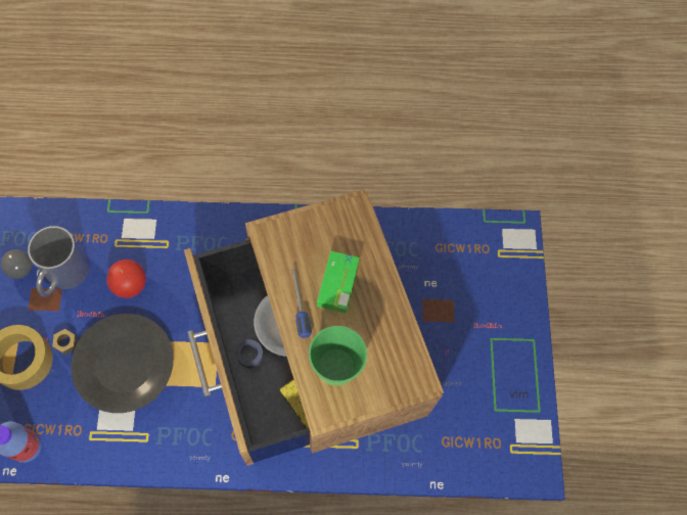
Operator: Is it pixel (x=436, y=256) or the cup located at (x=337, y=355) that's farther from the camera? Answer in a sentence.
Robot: Pixel (x=436, y=256) sits farther back.
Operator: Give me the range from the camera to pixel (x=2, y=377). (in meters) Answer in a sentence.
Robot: It's roughly 1.39 m from the lens.
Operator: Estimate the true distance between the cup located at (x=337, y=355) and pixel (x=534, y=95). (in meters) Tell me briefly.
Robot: Somewhere around 1.50 m.
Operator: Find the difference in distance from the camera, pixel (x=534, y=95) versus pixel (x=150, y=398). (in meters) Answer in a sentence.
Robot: It's 1.08 m farther away.
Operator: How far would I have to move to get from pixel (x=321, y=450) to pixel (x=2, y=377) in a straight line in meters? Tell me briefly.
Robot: Roughly 0.58 m.
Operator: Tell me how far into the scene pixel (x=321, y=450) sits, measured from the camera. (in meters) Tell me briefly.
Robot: Roughly 1.42 m from the viewpoint.
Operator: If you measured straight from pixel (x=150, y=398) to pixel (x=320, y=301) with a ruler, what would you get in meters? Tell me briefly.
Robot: About 0.37 m apart.
